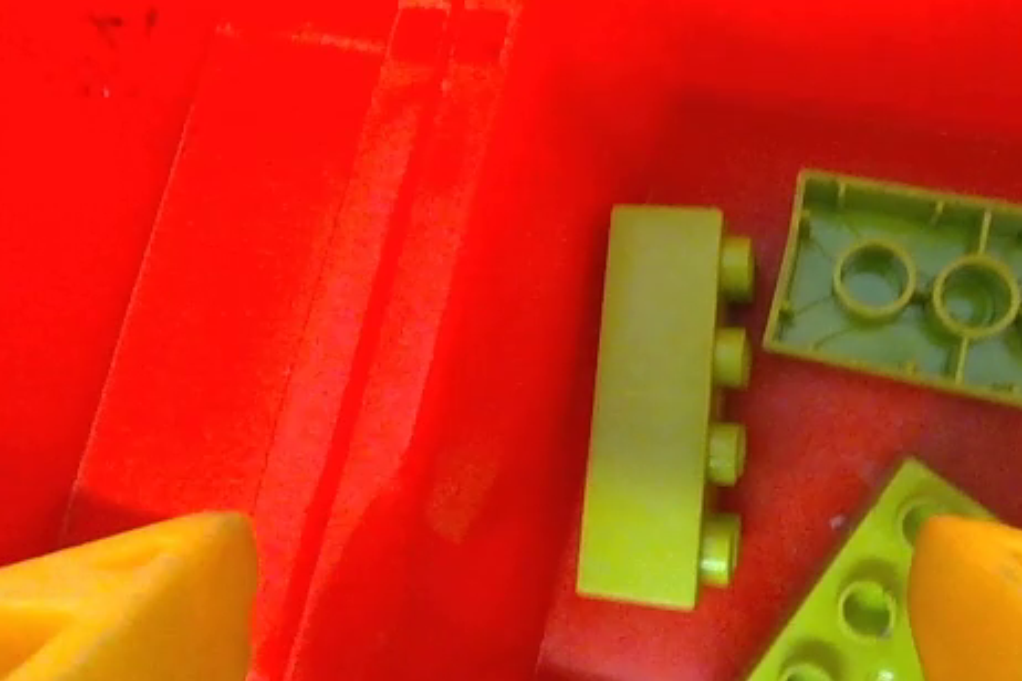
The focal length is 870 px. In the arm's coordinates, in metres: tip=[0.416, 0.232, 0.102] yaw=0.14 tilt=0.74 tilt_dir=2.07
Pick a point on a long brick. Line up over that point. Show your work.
Long brick: at (658, 403)
Where the gripper would land: (674, 519)
Gap right in the picture: about -0.002 m
Gap up in the picture: about 0.019 m
Picture right, in the arm's axes = (cos(yaw), sin(yaw)) = (cos(0.14), sin(0.14)) = (0.990, 0.140)
Picture up, in the arm's axes = (-sin(yaw), cos(yaw)) = (-0.140, 0.990)
Move = gap right * picture right + gap up * picture up = -0.002 * (0.990, 0.140) + 0.019 * (-0.140, 0.990) = (-0.005, 0.019) m
New position = tip + move = (0.416, 0.232) + (-0.005, 0.019) = (0.411, 0.251) m
Length of the move = sqrt((-0.005)^2 + 0.019^2) = 0.01965 m
Already lined up (within 0.02 m)? 0.01965 < 0.02, so yes
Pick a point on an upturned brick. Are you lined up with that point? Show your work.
Upturned brick: at (996, 301)
Where the gripper would land: (674, 519)
Gap right in the picture: about 0.051 m
Gap up in the picture: about 0.034 m
Picture right, in the arm's axes = (cos(yaw), sin(yaw)) = (cos(0.14), sin(0.14)) = (0.990, 0.140)
Picture up, in the arm's axes = (-sin(yaw), cos(yaw)) = (-0.140, 0.990)
Move = gap right * picture right + gap up * picture up = 0.051 * (0.990, 0.140) + 0.034 * (-0.140, 0.990) = (0.046, 0.041) m
New position = tip + move = (0.416, 0.232) + (0.046, 0.041) = (0.462, 0.273) m
Length of the move = sqrt(0.046^2 + 0.041^2) = 0.062 m
Lined up (within 0.02 m)? 0.062 >= 0.02, so no
